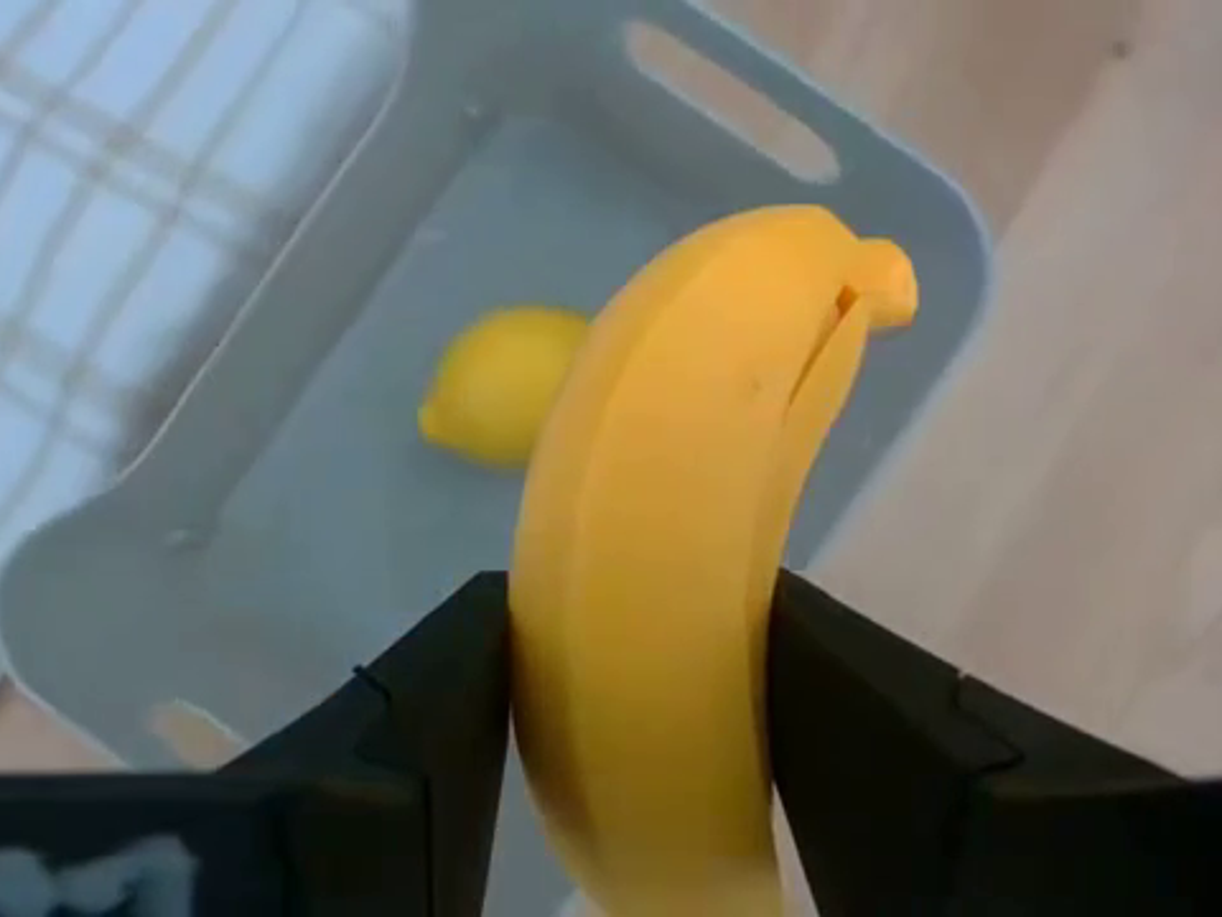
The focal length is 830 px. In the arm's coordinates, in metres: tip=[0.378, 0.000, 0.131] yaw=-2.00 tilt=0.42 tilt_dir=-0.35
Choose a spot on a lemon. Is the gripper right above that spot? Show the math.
Lemon: pixel (507, 357)
Spot straight below the gripper: (627, 599)
Offset right in the picture ≈ -0.023 m
Offset up in the picture ≈ 0.048 m
Picture right, in the arm's axes = (cos(yaw), sin(yaw)) = (cos(-2.00), sin(-2.00)) = (-0.416, -0.909)
Picture up, in the arm's axes = (-sin(yaw), cos(yaw)) = (0.909, -0.416)
Move = offset right * picture right + offset up * picture up = -0.023 * (-0.416, -0.909) + 0.048 * (0.909, -0.416) = (0.053, 0.001) m
Target = tip + move = (0.378, 0.000) + (0.053, 0.001) = (0.431, 0.001) m
Length of the move = sqrt(0.053^2 + 0.001^2) = 0.053 m
Lined up (within 0.02 m)? 0.053 >= 0.02, so no
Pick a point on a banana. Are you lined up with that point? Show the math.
Banana: pixel (706, 390)
Spot straight below the gripper: (627, 599)
Offset right in the picture ≈ 0.006 m
Offset up in the picture ≈ 0.024 m
Picture right, in the arm's axes = (cos(yaw), sin(yaw)) = (cos(-2.00), sin(-2.00)) = (-0.416, -0.909)
Picture up, in the arm's axes = (-sin(yaw), cos(yaw)) = (0.909, -0.416)
Move = offset right * picture right + offset up * picture up = 0.006 * (-0.416, -0.909) + 0.024 * (0.909, -0.416) = (0.019, -0.015) m
Target = tip + move = (0.378, 0.000) + (0.019, -0.015) = (0.397, -0.015) m
Length of the move = sqrt(0.019^2 + (-0.015)^2) = 0.024 m
Lined up (within 0.02 m)? 0.024 >= 0.02, so no
